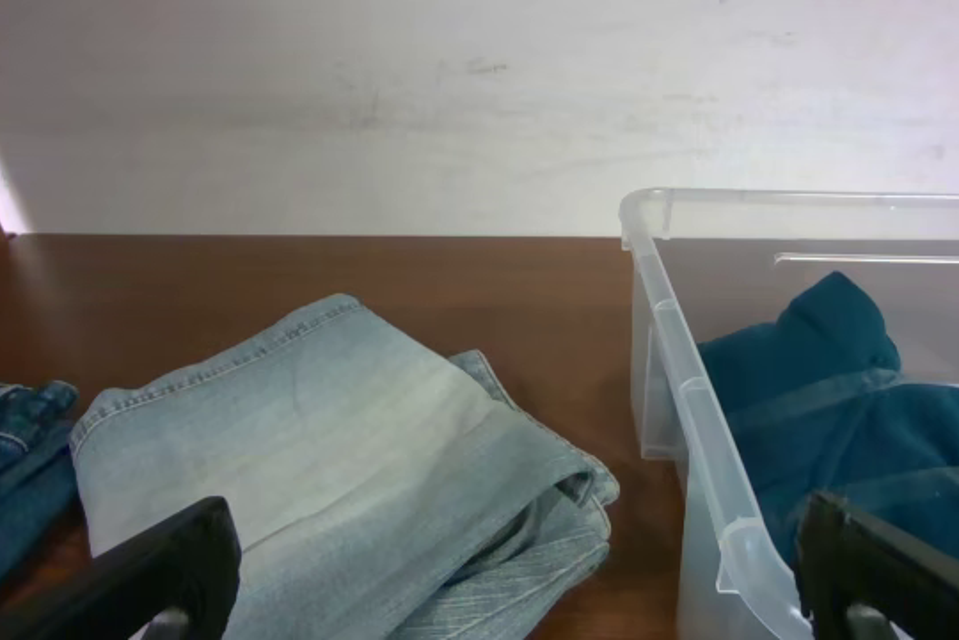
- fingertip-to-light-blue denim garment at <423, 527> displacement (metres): left 0.042, then down 0.114, then forward 0.111
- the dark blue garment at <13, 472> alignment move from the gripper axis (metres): left 0.249, then down 0.117
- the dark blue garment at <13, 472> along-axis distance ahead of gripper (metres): 0.147
